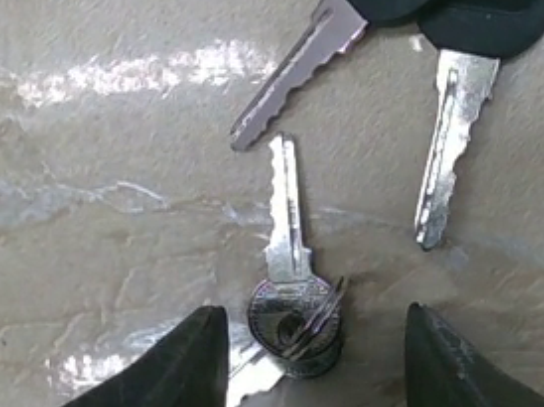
Q1. What's nearer the camera in this picture, the point at 112,211 or the point at 477,225?
A1. point at 477,225

Q2. how much further back is the point at 239,392 compared to the point at 529,26
(Unit: inches) Digits only.
A2. 1.2

Q3. Is the point at 141,114 nearer the camera than the point at 443,118 is? Yes or no?
A3. no

Q4. How far from the camera would you say the point at 155,151 is? (Unit: inches) Digits only.
A4. 6.5

Q5. Using depth, how far is the point at 155,151 from the point at 443,118? (Unit: inches) Digits only.
A5. 2.4

Q6. How distant is the point at 112,211 from the point at 477,225? (Unit: inches) Digits only.
A6. 3.0

Q7. How far are the point at 141,114 and the point at 529,26 from each other? (Unit: inches) Digits only.
A7. 3.1

